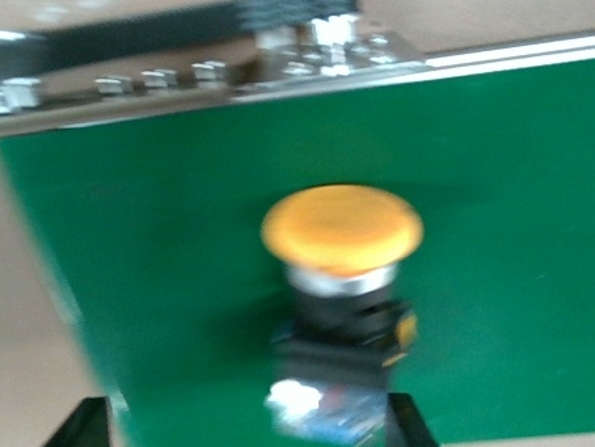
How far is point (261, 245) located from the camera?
164 mm

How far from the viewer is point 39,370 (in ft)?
0.922

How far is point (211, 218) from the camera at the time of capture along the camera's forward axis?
15.9 cm

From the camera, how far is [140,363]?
18.7 centimetres

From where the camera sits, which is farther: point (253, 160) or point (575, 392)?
point (575, 392)

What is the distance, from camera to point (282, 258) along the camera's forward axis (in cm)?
16.5

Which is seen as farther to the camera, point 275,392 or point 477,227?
point 275,392

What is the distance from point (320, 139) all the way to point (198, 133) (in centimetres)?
3.5

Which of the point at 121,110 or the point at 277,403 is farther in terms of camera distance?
the point at 277,403

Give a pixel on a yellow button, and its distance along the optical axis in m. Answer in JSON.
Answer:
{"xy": [344, 232], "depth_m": 0.149}

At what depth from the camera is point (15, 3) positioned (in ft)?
0.627

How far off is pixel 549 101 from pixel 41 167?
14.9 centimetres

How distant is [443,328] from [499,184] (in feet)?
0.181

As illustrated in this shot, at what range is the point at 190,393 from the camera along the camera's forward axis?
19.4cm

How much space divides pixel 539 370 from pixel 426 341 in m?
0.044

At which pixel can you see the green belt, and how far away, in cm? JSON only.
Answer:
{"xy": [540, 239], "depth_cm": 16.3}

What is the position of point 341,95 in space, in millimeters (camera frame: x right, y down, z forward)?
(12, -36, 141)

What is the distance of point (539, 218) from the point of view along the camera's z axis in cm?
16.0

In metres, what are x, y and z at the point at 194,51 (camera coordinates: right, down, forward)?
(-0.041, -0.068, 0.198)
